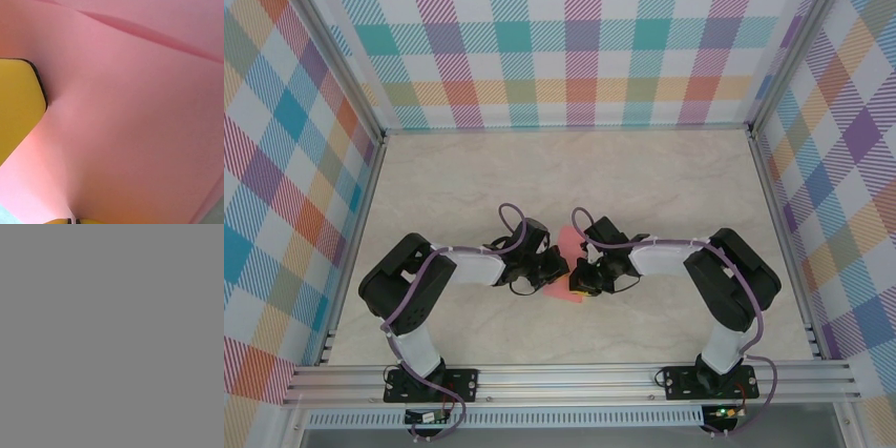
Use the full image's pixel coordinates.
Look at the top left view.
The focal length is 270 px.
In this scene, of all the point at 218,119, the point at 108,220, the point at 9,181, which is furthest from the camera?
the point at 9,181

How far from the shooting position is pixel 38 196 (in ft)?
0.318

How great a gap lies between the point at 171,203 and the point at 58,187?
4.0 cm

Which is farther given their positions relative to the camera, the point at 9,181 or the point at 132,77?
the point at 9,181

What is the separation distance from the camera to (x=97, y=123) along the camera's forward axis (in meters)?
0.069

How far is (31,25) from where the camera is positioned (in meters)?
0.067

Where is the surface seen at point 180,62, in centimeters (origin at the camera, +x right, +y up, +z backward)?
(1.3, 0.9, -5.3)

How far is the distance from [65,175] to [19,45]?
4.2 centimetres

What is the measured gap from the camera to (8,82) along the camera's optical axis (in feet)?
0.196

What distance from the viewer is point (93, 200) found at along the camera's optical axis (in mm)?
81

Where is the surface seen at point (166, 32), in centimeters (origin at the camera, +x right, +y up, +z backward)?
(1.0, 1.5, -5.2)

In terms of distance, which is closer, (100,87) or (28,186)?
(100,87)

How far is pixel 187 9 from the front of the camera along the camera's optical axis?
49mm

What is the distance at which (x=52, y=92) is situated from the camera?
0.072 metres

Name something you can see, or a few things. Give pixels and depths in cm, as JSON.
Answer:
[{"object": "paper", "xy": [154, 138], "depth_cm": 6.2}]

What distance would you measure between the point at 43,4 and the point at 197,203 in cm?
5.9

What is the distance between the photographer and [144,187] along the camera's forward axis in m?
0.069

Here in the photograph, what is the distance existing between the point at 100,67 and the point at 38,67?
0.020 m
